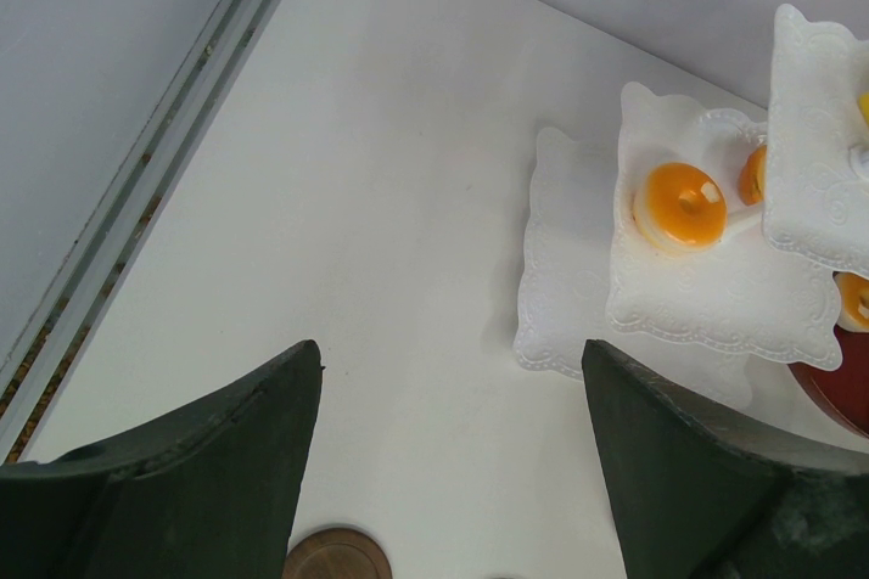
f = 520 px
i wonder if the donut at (x=679, y=198) is wider than 5 in
no
What is the direct line distance between the donut at (x=679, y=198) and the orange pastry at (x=750, y=178) in inches? Roughly is fine.
about 3 in
From this vantage point, how far off is the donut at (x=679, y=198) in inches? Roughly is fine.
about 14 in
